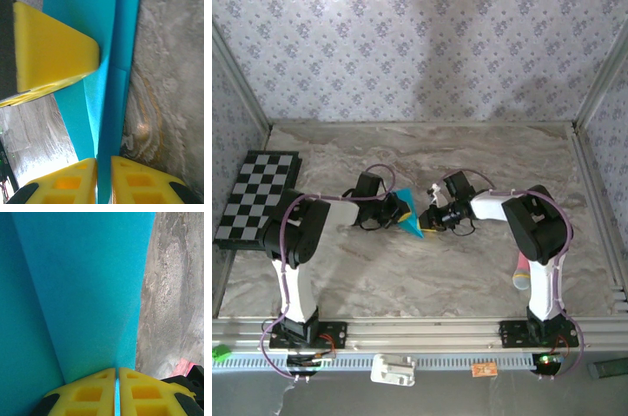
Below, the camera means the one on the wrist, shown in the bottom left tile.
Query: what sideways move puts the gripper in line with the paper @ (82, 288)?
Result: Left 0.013 metres.
